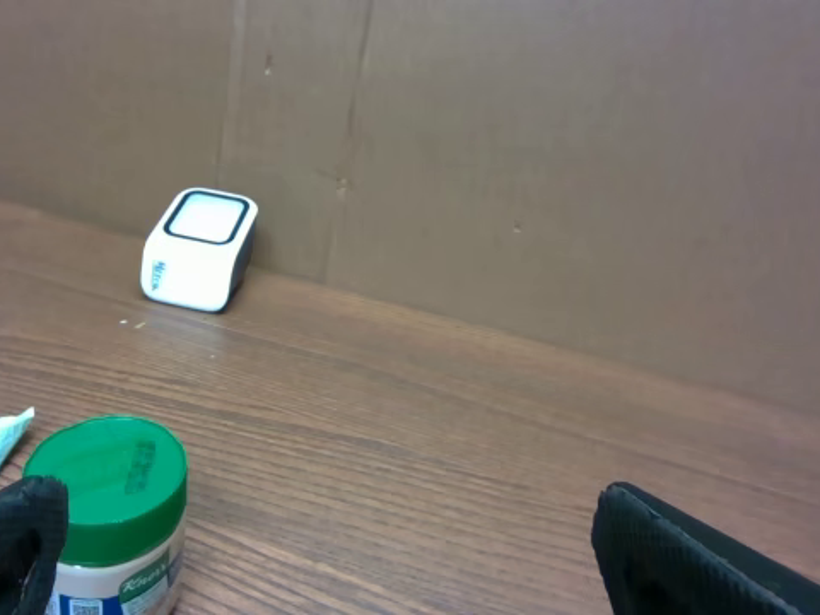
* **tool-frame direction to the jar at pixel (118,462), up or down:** Down
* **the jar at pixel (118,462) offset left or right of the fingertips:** Left 9.2 cm
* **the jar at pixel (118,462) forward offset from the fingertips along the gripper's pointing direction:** 11.5 cm
